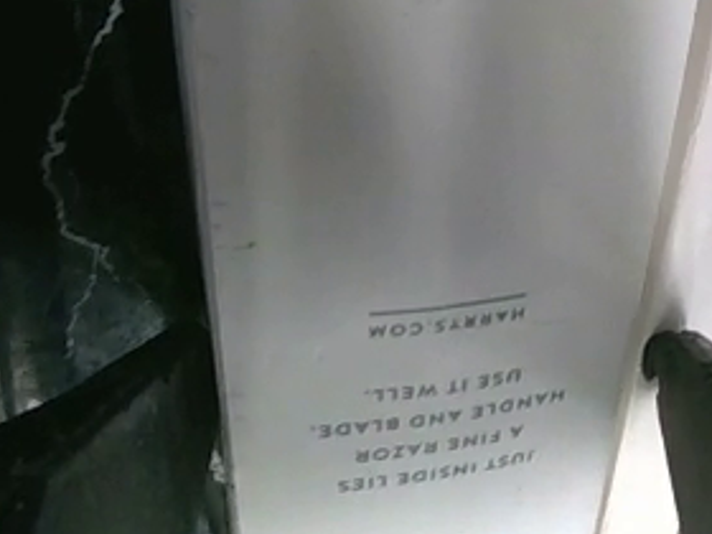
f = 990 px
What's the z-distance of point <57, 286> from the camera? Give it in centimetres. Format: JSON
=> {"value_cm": 15.0}
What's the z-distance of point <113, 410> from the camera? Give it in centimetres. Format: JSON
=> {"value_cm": 11.0}
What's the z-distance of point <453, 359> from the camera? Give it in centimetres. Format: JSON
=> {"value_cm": 12.8}
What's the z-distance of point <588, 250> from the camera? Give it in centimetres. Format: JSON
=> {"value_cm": 12.4}
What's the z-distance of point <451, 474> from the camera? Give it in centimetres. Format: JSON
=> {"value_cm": 14.1}
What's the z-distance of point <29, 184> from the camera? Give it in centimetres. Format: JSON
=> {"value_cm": 13.9}
